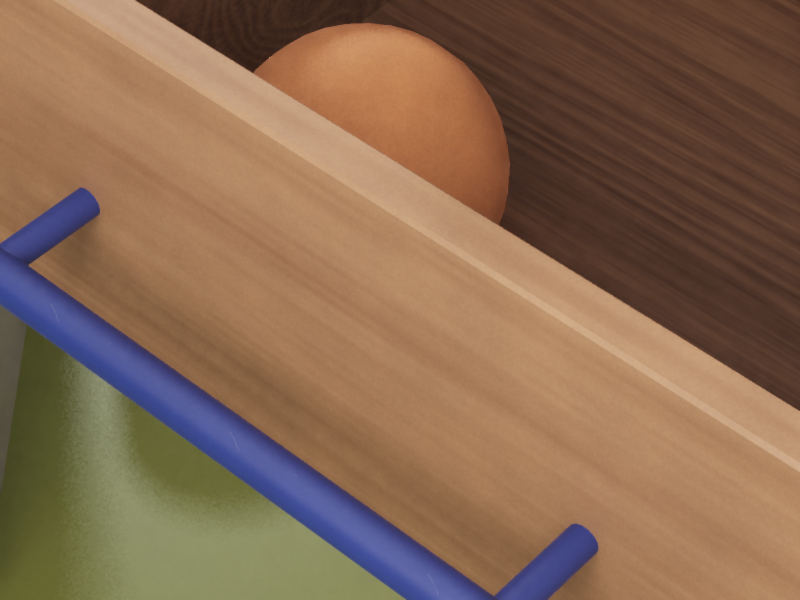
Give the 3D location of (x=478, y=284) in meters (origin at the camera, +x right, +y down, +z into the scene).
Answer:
(0.015, -0.003, 0.481)

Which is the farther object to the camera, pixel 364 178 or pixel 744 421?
pixel 364 178

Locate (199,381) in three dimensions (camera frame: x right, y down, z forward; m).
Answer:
(-0.048, 0.020, 0.586)

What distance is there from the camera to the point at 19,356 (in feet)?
3.275

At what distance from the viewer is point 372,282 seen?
0.507m

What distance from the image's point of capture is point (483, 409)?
1.657 ft

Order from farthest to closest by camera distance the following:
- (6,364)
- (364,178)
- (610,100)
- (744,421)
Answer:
(6,364), (610,100), (364,178), (744,421)

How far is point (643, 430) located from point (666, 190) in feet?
0.665

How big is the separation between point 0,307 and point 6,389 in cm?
3.6

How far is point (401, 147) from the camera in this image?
57.9 centimetres

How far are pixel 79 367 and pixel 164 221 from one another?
1.495ft

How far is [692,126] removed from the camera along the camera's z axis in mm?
681

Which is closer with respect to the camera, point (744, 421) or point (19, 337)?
point (744, 421)

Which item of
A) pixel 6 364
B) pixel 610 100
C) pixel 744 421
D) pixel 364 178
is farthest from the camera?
pixel 6 364

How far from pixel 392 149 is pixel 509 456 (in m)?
0.101

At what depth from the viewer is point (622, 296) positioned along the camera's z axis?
2.085ft

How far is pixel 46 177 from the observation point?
582 mm

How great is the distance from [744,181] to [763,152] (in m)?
0.013

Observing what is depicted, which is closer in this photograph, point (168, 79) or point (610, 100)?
point (168, 79)

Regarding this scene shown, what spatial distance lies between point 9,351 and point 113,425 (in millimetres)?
51

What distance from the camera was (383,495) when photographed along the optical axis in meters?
0.555

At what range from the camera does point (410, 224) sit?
19.13 inches

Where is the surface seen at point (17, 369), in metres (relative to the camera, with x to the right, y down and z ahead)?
(-0.156, 0.028, 0.993)
